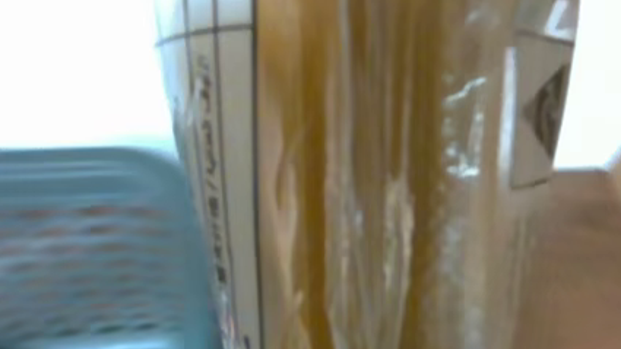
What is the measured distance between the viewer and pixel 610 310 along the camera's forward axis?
56.1 cm

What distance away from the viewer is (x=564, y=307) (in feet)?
1.85

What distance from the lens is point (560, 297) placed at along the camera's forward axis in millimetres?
572

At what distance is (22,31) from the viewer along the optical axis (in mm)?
499

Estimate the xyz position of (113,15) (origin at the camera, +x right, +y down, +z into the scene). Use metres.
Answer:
(-0.189, -0.154, 0.489)

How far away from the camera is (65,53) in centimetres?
52.0

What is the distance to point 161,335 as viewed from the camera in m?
0.51

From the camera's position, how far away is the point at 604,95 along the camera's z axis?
0.56 m

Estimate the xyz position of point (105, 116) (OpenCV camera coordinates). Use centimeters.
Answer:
(-23.5, -6.7, 58.4)

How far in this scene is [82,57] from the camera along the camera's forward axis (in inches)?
20.57

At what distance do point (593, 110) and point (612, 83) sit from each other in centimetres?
4.5

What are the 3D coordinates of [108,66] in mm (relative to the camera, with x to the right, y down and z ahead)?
(-211, -114, 533)

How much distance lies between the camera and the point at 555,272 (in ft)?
1.95

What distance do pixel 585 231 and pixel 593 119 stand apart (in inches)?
6.47

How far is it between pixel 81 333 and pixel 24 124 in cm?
25.4
